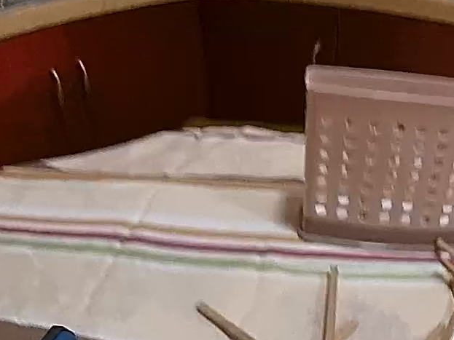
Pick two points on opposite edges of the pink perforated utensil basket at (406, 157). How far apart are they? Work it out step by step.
Actual size ≈ 15.7 cm
Edge pixels: (402, 244), (411, 74)
Apparent size = √((411 - 402)² + (244 - 74)²) = 170 px
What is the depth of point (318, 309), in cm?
34.4
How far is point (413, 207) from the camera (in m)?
0.385
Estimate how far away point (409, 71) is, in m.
0.791
